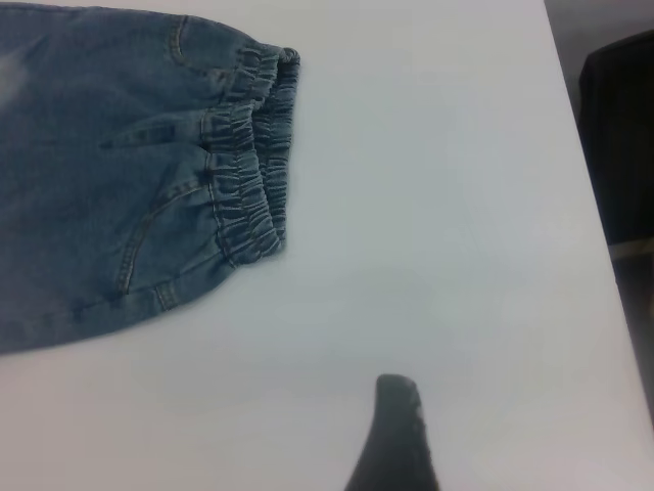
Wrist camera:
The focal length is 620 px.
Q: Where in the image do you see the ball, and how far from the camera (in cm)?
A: I can't find the ball in this picture.
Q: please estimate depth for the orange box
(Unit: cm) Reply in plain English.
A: I don't see an orange box.
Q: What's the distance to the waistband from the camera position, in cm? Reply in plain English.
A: The waistband is at a depth of 50.7 cm.
